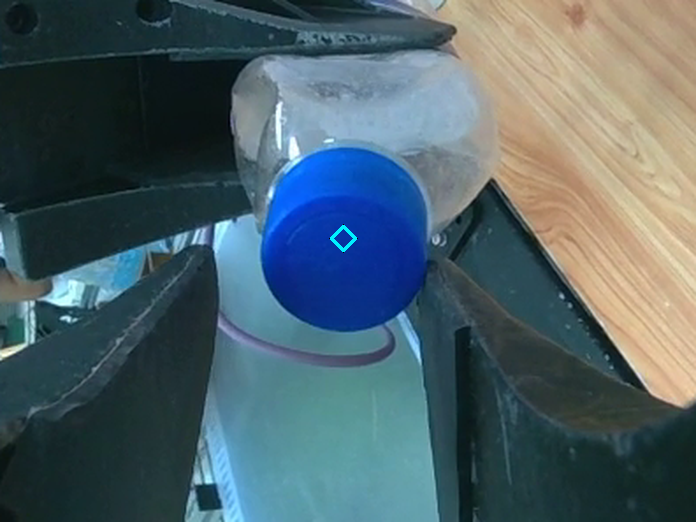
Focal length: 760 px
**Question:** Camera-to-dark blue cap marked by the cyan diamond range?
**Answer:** 13.0 centimetres

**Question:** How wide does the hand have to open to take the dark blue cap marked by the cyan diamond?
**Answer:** 2.9 centimetres

